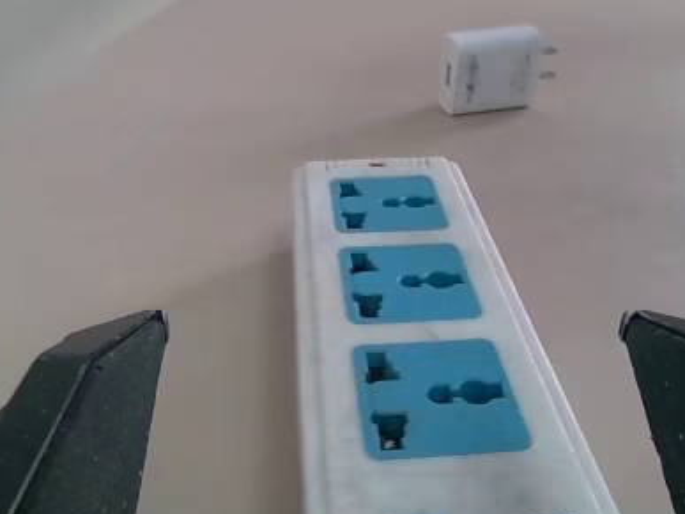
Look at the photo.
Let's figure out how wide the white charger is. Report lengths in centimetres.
4.9
